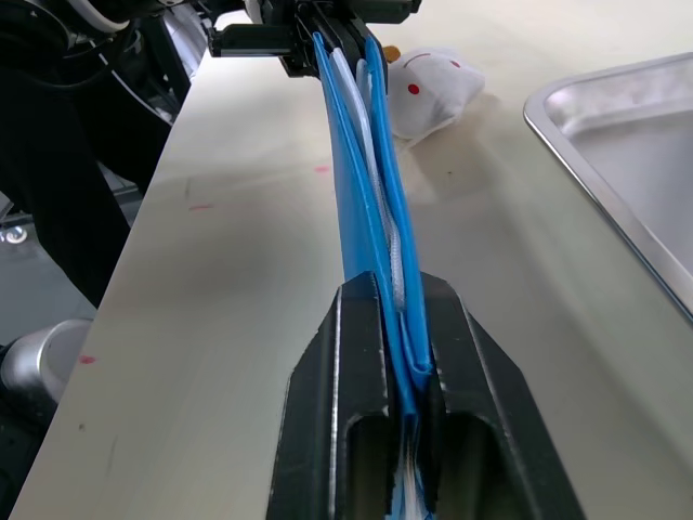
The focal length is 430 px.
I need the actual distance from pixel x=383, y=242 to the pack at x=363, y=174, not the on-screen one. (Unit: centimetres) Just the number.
2
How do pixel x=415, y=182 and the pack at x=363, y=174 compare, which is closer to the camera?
pack at x=363, y=174
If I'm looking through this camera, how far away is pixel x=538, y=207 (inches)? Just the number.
8
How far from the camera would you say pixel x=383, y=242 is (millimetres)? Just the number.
83
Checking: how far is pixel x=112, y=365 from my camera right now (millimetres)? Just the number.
192
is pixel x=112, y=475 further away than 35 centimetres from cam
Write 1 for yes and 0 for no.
0
